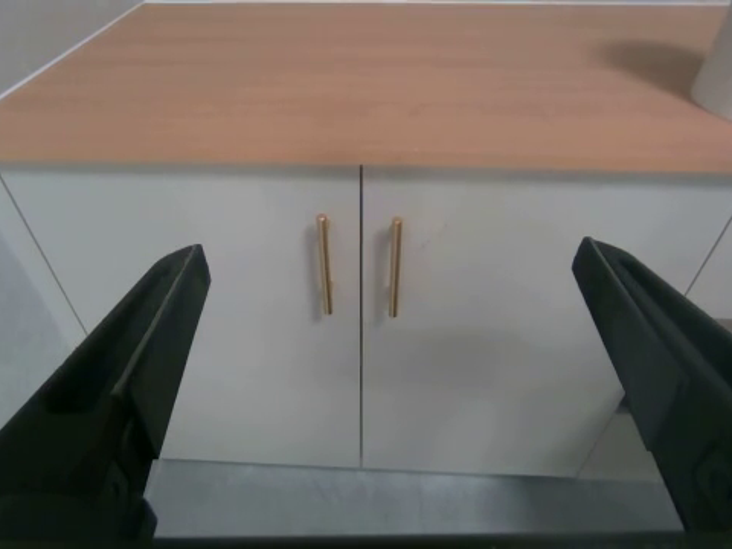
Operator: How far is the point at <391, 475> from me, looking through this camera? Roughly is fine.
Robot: The point at <391, 475> sits about 97 centimetres away.
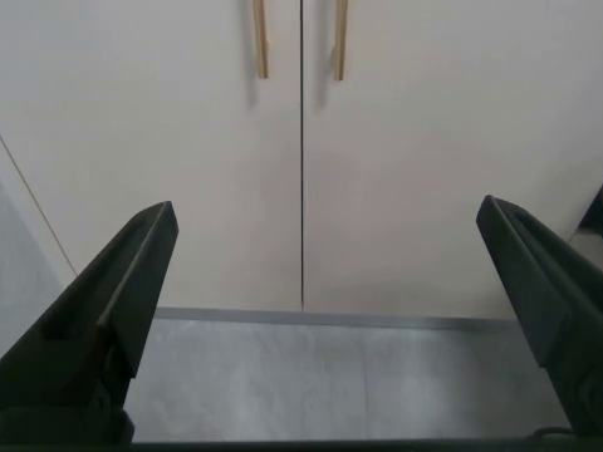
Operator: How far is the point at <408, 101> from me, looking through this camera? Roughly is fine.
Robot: The point at <408, 101> sits about 45 centimetres away.
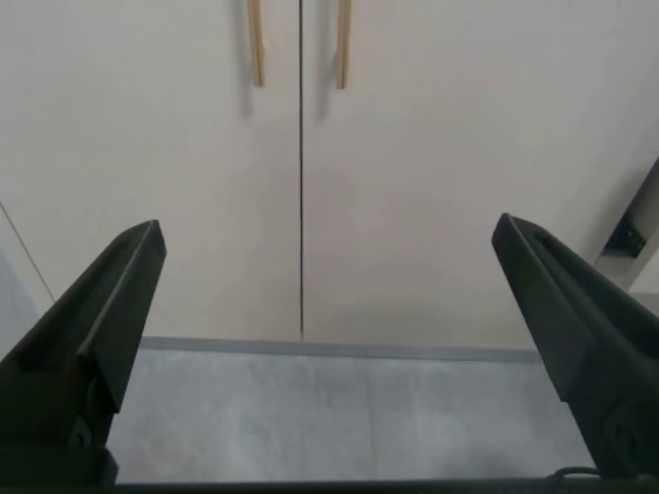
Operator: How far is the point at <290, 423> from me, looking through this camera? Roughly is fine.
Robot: The point at <290, 423> sits about 71 centimetres away.
